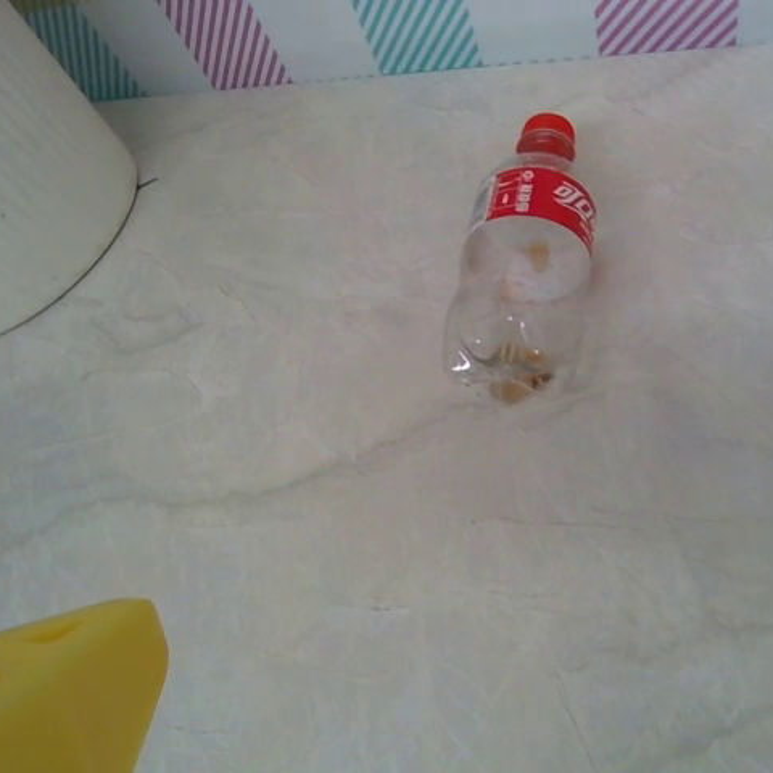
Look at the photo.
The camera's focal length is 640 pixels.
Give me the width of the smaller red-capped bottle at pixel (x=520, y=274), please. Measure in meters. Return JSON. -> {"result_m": 0.059}
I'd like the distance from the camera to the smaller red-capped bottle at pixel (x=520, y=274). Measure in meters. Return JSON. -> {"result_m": 0.267}
